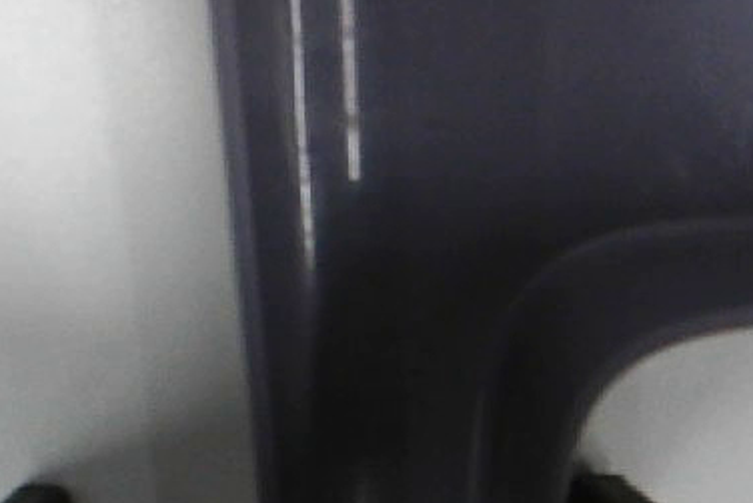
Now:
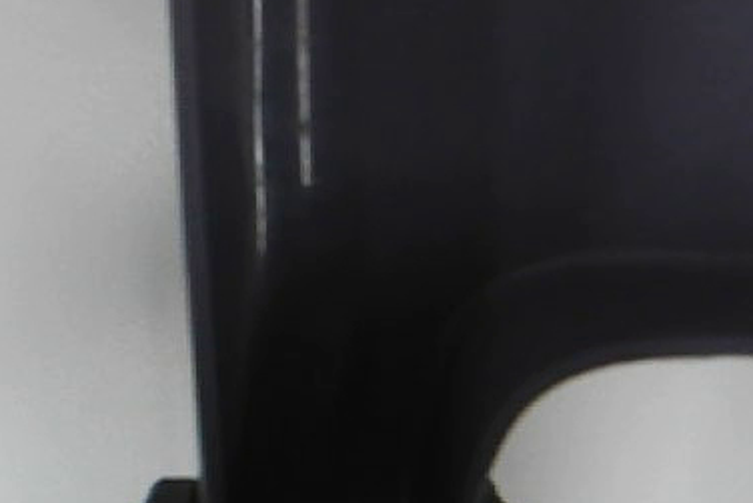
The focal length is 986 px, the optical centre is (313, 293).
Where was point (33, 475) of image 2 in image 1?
out of view
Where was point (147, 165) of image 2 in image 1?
[48, 167]
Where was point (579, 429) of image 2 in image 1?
out of view
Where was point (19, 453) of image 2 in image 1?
out of view
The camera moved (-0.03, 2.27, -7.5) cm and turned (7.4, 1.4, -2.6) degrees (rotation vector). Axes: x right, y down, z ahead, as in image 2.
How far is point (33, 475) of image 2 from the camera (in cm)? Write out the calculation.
Match in image 1: out of view, so can't triangulate
Depth by eye: about 19.8 cm
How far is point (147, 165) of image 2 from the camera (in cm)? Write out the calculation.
Match in image 1: (48, 167)
Lens distortion: small
Without the rotation = (48, 167) rotated by (-7.4, -1.4, 2.6) degrees = (28, 282)
Parallax in x = 28 - 147 = -119 px
Pixels from centre = 28 - 313 = -285 px
Depth = (focal length * move right - pixels from centre * move ahead) / parallax = (986 * (-0.03) - (-285) * (-7.5)) / (-119) = (-29.58 - 2137.5) / (-119) = -2167.08 / (-119) = 18.2 cm
